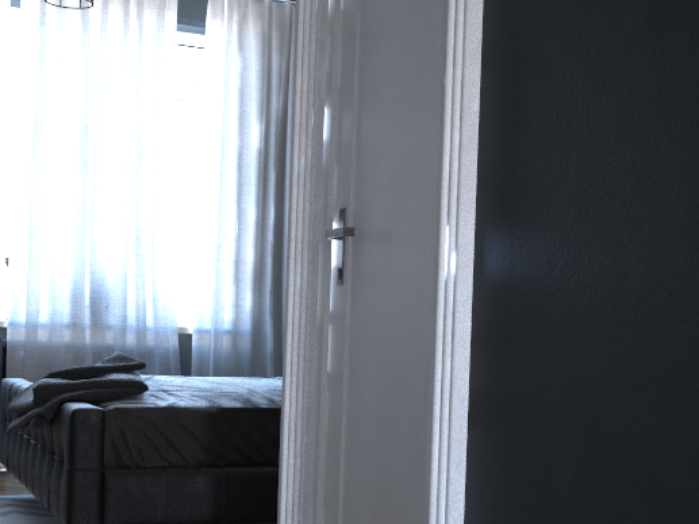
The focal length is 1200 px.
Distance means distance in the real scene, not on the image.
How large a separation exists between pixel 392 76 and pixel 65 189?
4034 millimetres

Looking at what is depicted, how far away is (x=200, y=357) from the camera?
6985 mm

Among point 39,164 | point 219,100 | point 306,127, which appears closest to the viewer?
point 306,127

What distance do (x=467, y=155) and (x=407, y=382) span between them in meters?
0.62

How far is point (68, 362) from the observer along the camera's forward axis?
6708mm

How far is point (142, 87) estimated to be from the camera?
22.6 feet

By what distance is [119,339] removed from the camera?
675cm

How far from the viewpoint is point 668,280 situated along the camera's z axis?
188 cm

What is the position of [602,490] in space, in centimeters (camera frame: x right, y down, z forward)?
(43, 39, 201)

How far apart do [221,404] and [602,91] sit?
8.22 feet

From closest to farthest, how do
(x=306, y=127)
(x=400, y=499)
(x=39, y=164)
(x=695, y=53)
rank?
(x=695, y=53) → (x=400, y=499) → (x=306, y=127) → (x=39, y=164)

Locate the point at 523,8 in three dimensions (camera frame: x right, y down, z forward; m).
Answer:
(0.34, -0.50, 2.37)

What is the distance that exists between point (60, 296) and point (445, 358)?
454cm

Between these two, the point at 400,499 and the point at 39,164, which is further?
the point at 39,164

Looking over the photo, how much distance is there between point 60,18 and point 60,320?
1.64 meters

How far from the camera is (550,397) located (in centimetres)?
218

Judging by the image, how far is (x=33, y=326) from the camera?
260 inches

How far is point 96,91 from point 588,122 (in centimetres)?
505

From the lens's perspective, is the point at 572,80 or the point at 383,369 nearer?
the point at 572,80

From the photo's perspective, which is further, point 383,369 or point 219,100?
point 219,100

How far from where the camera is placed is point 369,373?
306 centimetres

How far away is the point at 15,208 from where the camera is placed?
6.64 m

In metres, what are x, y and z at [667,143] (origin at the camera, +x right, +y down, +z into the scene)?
(0.51, -0.19, 1.91)
